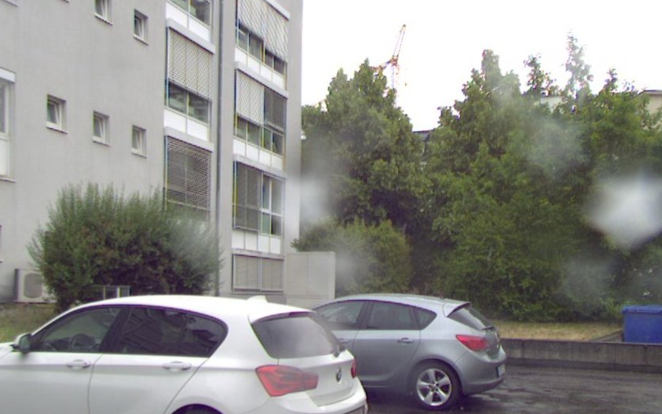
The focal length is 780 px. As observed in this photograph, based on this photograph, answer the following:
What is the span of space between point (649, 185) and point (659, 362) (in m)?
10.5

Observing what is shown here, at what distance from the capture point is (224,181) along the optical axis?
26284mm

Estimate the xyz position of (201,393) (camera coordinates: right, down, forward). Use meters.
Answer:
(-0.96, 1.33, 5.64)

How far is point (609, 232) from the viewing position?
24.1m

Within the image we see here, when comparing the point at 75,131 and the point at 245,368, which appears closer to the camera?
the point at 245,368

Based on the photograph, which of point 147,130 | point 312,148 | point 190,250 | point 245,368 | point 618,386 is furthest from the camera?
point 312,148

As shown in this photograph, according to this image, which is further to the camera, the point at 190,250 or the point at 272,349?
the point at 190,250

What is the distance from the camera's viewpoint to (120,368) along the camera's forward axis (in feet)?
19.6

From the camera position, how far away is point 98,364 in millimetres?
6037

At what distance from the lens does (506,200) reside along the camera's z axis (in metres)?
24.5

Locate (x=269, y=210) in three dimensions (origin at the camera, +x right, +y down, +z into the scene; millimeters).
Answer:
(-2353, 167, 29738)

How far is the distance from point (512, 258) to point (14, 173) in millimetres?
14412

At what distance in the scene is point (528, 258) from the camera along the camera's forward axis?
2297cm

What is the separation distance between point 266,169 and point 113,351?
23.2 metres

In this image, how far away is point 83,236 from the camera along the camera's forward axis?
43.2 feet

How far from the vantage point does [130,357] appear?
597cm

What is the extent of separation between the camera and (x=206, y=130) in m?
25.4

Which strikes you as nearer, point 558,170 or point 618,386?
point 618,386

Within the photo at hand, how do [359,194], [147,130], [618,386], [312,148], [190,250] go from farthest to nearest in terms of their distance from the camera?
[312,148]
[359,194]
[147,130]
[190,250]
[618,386]

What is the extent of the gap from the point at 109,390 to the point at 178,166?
714 inches

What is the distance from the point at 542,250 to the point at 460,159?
58.6 ft

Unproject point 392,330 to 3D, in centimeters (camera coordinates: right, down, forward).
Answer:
(83, 161, 1052)

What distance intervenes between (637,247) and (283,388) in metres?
20.2
